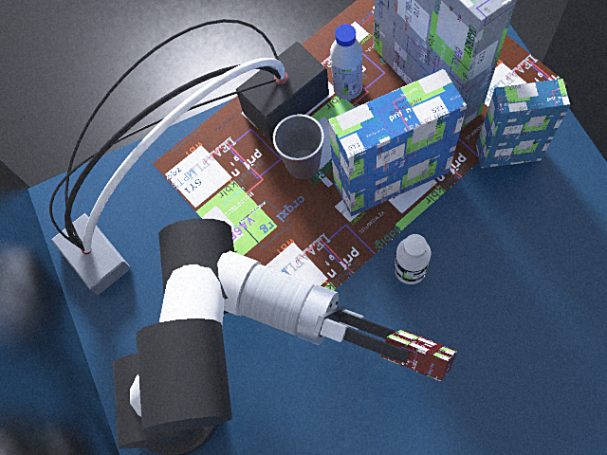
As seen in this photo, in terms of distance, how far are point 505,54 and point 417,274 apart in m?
0.417

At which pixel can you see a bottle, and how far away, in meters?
(346, 63), 1.051 meters

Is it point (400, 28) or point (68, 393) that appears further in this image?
point (400, 28)

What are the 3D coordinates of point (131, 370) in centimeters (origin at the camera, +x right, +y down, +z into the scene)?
(-20.6, 17.0, 85.2)

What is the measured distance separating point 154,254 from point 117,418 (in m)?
0.295

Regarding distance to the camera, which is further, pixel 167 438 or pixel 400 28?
pixel 400 28

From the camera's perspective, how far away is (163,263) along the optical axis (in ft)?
2.889

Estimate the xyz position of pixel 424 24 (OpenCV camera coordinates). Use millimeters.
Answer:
(165, -277, 972)

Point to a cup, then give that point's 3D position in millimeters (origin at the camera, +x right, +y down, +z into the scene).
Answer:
(300, 144), at (-5, -129, 1105)

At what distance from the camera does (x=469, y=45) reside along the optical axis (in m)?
0.902

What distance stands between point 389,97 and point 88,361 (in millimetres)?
568

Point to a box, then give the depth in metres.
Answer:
[423,354], 0.788 metres

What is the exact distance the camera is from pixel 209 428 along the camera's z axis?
95.4 centimetres

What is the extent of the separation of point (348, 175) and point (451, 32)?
227 millimetres

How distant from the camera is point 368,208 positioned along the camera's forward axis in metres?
1.076

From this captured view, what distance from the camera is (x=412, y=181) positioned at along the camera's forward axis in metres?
1.055

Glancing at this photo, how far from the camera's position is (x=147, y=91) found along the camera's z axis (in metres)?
2.234

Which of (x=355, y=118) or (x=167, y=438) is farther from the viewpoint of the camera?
(x=355, y=118)

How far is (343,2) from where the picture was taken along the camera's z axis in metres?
2.291

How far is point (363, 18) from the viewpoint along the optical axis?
1199mm
